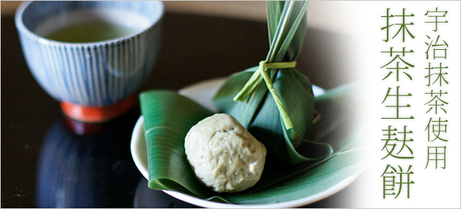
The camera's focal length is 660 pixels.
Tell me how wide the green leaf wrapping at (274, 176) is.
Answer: approximately 68 millimeters
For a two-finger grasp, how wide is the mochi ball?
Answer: approximately 42 millimeters
